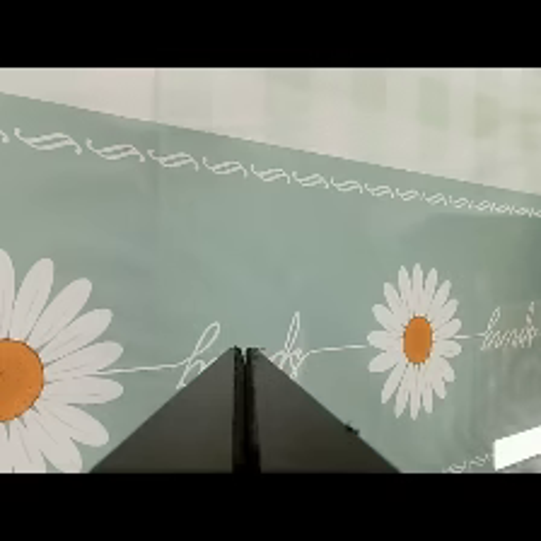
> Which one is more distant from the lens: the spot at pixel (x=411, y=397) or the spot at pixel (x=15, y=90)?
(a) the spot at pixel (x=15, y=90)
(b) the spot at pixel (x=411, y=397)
(b)
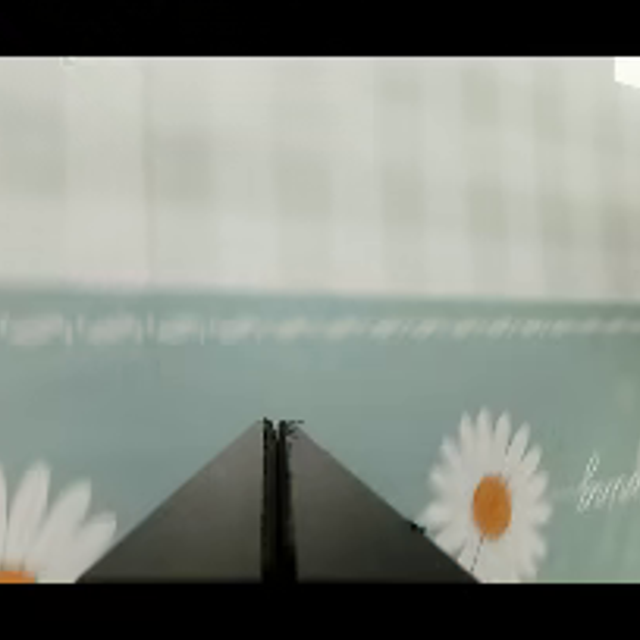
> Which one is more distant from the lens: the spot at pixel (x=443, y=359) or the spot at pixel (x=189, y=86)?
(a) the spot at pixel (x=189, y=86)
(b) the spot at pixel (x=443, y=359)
(b)
